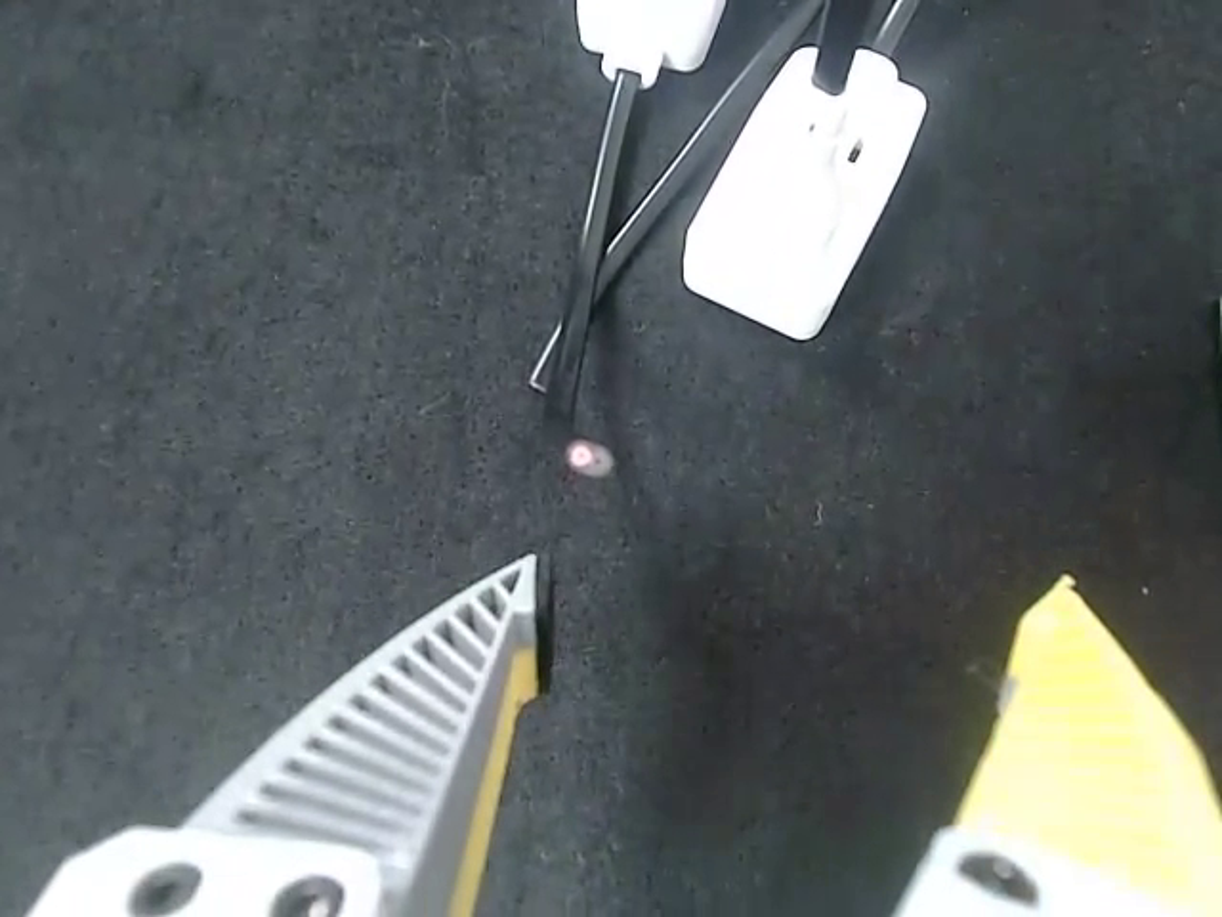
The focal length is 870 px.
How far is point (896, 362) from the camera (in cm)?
16.9
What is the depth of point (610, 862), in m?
0.153
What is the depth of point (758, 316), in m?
0.169
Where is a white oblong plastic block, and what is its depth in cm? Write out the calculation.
Pixel: (787, 218)
Opposite edges: (739, 312), (869, 53)
Span in pixels = √((869 − 739)² + (312 − 53)²) = 290 px
Real span ≈ 5.5 cm
Distance = focal length × real span ÷ span in pixels = 870 × 5.5 ÷ 290 = 16.5 cm
